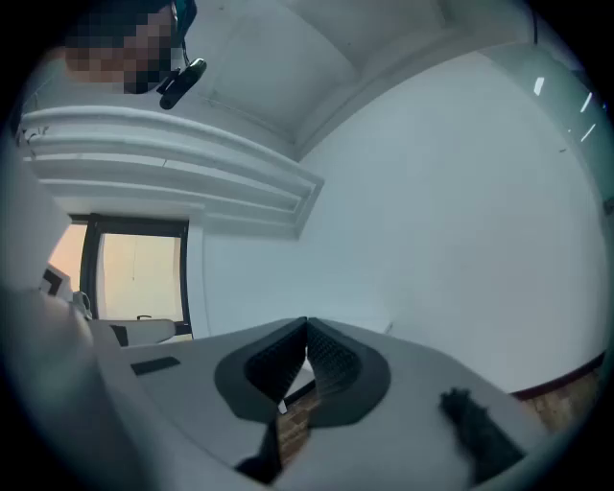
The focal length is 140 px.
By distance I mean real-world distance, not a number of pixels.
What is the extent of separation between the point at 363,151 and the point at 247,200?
118.1 centimetres

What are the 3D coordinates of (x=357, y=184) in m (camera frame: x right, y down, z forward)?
(0.415, -0.500, 1.122)

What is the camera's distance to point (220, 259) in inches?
40.85

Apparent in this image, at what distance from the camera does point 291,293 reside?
1.364m

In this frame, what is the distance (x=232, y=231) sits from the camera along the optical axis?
3.887ft

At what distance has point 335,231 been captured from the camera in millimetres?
1271

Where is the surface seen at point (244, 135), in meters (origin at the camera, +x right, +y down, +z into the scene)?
(-0.797, -1.373, 1.487)

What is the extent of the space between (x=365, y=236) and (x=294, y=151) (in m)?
1.812

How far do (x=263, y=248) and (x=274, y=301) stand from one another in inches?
19.57

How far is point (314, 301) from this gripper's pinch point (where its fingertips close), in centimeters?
139.2

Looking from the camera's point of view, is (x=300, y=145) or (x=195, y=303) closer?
(x=195, y=303)

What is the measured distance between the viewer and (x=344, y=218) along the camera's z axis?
120.1 cm

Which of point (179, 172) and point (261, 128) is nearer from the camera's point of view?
point (179, 172)

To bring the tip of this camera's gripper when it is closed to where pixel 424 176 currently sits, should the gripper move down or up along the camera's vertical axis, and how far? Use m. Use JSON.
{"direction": "up", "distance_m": 0.488}

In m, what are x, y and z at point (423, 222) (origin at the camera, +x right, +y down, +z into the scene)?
(0.713, -0.133, 0.748)

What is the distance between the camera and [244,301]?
1.050 m

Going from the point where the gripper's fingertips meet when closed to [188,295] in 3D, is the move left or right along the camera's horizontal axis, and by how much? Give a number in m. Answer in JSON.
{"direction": "left", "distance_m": 0.798}

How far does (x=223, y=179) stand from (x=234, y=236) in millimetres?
516

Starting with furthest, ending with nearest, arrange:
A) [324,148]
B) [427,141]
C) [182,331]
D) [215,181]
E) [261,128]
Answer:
[261,128] > [324,148] > [215,181] > [182,331] > [427,141]

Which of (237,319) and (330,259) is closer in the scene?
(237,319)

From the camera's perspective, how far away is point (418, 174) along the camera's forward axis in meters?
0.758

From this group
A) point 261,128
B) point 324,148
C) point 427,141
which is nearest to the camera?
point 427,141

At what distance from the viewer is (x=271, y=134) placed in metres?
1.828

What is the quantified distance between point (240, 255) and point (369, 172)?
1268 mm

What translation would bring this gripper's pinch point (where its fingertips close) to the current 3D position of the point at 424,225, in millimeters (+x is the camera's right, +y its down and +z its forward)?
(723, -168, 637)

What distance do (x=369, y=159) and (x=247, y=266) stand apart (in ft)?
4.437

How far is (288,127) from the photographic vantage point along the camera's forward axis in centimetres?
193.1
